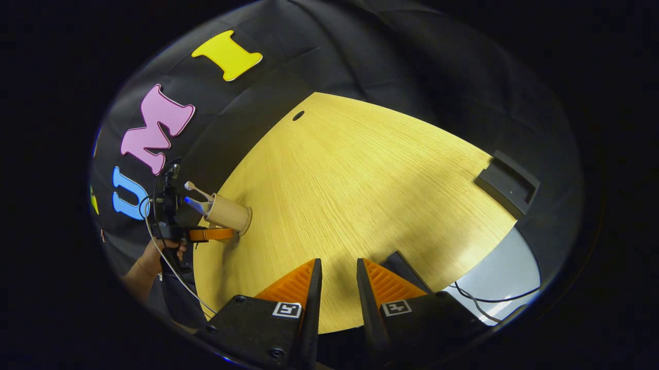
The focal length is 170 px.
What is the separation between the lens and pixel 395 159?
0.202 metres

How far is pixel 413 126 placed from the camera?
0.673 feet

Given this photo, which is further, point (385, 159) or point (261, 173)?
point (261, 173)

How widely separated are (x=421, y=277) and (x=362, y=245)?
3.11 inches

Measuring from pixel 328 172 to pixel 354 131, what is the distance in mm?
101

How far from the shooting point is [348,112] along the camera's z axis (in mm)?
337

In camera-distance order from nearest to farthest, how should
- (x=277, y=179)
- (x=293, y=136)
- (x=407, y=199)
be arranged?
(x=407, y=199), (x=277, y=179), (x=293, y=136)

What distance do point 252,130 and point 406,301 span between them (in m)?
0.718

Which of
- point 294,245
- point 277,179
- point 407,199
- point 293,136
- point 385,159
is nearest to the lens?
point 407,199

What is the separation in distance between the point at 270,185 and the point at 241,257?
0.209m

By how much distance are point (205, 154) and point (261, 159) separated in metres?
0.289

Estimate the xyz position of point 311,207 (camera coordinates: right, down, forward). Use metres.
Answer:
(-0.030, 0.031, 0.260)

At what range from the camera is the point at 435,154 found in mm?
167

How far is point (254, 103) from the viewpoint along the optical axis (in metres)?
0.499

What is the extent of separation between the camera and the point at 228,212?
329mm

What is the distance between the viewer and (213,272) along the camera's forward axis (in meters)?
0.384

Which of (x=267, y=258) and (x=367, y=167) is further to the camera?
(x=267, y=258)

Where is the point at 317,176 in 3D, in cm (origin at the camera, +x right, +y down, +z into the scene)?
(-2.3, -2.7, 28.7)

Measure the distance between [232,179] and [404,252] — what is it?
677 millimetres

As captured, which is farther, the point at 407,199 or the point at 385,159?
the point at 385,159

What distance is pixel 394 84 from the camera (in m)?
0.452

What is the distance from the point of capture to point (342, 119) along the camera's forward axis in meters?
0.336

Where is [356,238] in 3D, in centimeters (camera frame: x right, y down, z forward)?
(3.0, 6.4, 18.5)
